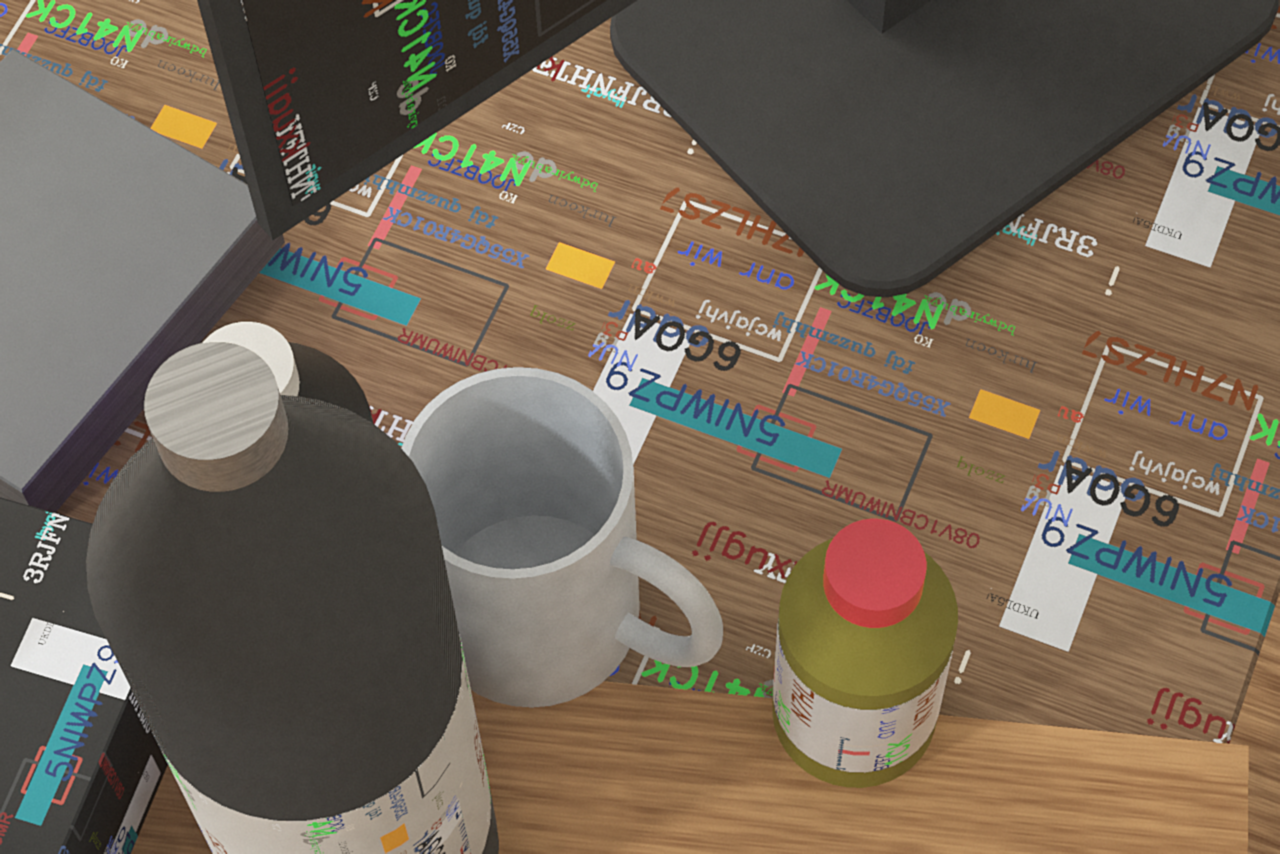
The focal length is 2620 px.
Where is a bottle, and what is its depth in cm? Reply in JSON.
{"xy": [862, 655], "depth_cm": 78.9}
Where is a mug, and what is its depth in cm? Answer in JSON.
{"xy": [535, 505], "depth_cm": 90.5}
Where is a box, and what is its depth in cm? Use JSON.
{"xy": [100, 272], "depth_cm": 93.1}
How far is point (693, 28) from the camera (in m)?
1.002
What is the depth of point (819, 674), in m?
0.798
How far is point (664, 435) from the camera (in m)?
0.931
